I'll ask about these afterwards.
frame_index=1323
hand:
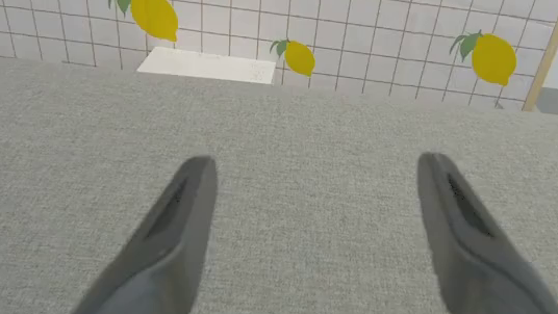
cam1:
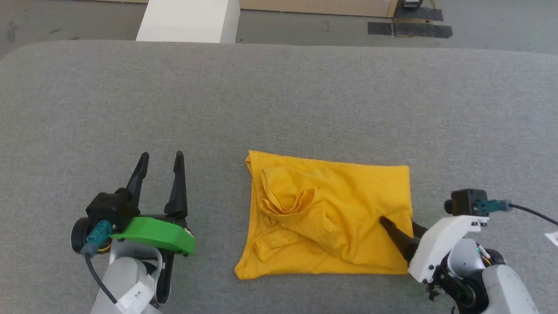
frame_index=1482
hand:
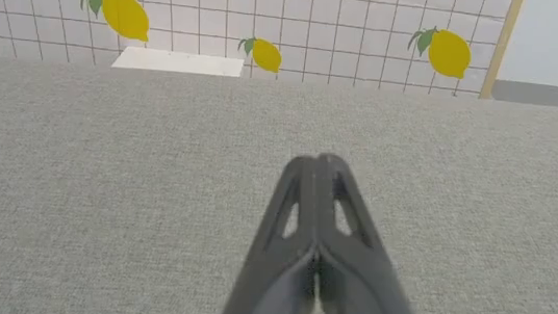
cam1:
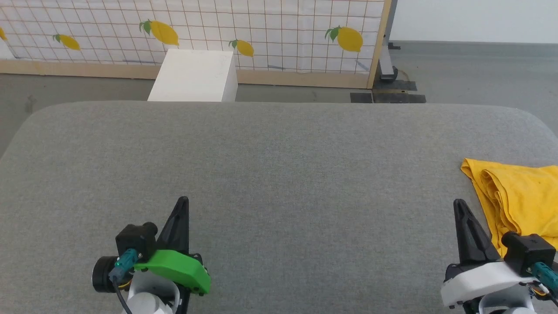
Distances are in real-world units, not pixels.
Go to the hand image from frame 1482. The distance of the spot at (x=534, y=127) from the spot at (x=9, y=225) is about 37.1 centimetres.
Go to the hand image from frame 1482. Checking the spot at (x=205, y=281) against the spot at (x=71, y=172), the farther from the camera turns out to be the spot at (x=71, y=172).
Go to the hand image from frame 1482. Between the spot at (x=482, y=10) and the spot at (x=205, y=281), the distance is 79.1 centimetres.
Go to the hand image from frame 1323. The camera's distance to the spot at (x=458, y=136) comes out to 33.9 centimetres.
